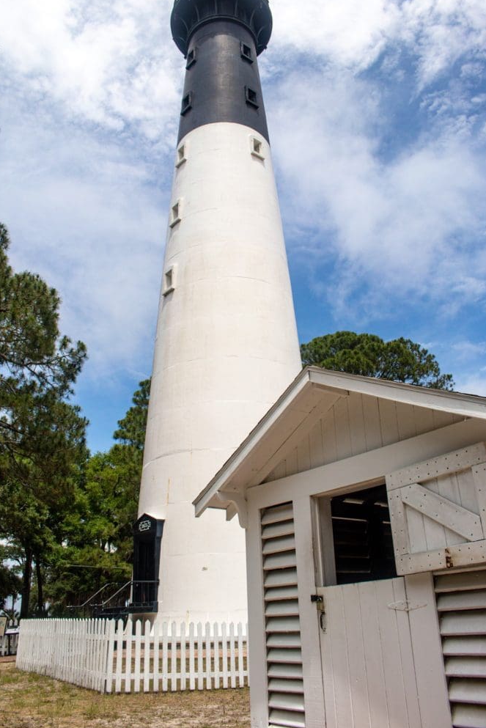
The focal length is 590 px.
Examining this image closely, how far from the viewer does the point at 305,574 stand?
5.59 meters

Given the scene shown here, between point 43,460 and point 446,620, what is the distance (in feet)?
35.9

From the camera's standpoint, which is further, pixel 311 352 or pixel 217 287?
pixel 311 352

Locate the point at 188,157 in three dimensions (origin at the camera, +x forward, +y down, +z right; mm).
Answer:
(17311, -6074, -1621)

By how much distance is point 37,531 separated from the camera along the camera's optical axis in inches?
1104

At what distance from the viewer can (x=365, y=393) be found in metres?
5.28

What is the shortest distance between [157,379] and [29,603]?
2736 centimetres

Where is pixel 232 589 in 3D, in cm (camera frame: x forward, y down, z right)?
(1223, 466, -21)

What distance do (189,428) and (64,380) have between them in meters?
3.41

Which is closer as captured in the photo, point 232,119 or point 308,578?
point 308,578

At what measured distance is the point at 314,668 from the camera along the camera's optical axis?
530 cm

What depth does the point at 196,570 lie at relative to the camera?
12387 millimetres

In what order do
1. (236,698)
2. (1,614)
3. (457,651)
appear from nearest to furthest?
(457,651), (236,698), (1,614)

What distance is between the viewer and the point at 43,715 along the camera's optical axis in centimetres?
758

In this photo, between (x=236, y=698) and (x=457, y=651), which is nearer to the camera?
(x=457, y=651)

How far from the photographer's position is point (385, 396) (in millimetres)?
5045

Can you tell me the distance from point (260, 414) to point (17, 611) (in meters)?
37.0

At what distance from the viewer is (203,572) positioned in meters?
12.3

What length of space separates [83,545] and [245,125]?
2043cm

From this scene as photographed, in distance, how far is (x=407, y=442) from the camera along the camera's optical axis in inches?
199

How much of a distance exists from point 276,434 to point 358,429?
2.98 feet

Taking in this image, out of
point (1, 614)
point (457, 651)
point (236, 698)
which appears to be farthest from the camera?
point (1, 614)

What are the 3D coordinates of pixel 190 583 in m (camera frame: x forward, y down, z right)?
(12.33, 4.58, -1.09)
